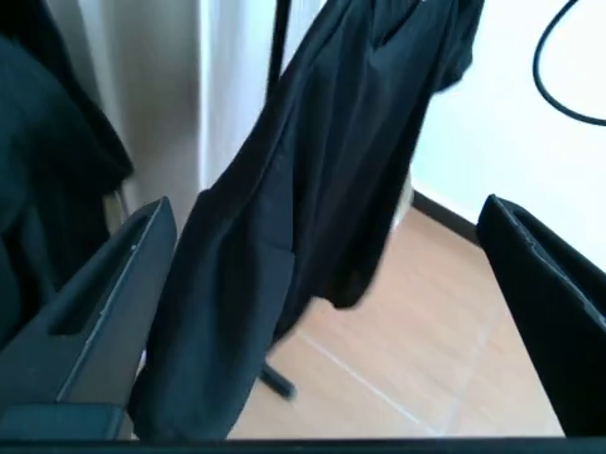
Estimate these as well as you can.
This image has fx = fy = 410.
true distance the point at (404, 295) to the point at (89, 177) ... 131.6 cm.
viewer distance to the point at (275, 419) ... 110.6 cm.
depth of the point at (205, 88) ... 77.6 cm.
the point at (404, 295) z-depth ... 146.3 cm.
